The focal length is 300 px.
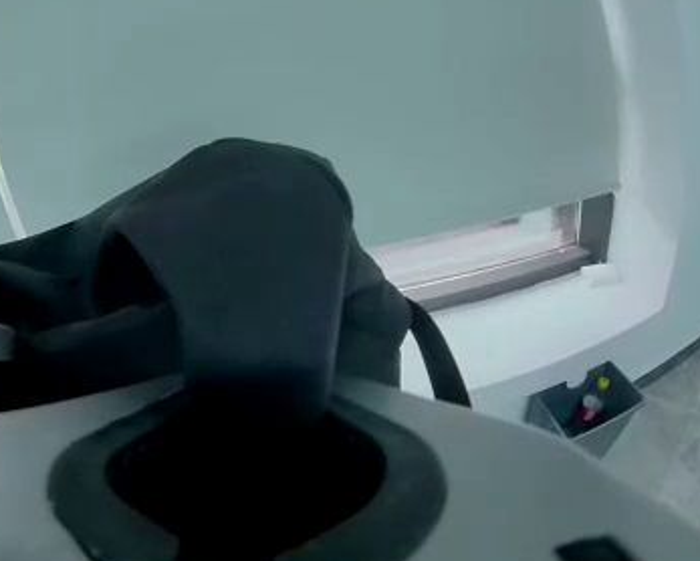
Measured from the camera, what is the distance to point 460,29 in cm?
49.7

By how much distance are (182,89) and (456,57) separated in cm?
57.3

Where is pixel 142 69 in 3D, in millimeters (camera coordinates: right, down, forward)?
(-408, -422, 421)

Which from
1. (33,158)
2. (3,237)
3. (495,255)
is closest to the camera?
(33,158)

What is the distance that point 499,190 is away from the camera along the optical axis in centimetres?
67.7

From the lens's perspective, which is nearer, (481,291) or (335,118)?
(335,118)

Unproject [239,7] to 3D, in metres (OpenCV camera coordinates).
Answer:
(-0.183, -0.517, 0.403)

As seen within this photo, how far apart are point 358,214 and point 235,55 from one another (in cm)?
42.1

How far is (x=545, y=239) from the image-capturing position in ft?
3.517

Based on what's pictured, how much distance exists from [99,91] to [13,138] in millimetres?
322

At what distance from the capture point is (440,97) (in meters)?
0.561

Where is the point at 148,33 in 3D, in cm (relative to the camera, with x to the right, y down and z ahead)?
(-38.3, -48.9, 38.5)

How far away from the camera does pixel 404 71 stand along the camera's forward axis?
0.524 meters

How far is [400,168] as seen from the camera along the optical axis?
62.1 centimetres

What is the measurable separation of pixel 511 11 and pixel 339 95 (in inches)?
17.05

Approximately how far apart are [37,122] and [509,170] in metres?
1.137

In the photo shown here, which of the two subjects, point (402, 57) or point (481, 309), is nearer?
point (402, 57)

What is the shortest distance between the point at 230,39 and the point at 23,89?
1.847ft

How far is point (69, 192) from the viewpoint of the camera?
0.517 meters

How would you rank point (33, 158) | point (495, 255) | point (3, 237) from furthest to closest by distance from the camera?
point (495, 255) > point (3, 237) > point (33, 158)

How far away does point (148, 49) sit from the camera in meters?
0.403

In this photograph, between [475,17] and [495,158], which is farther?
[495,158]

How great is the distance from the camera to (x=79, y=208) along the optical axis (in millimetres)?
543
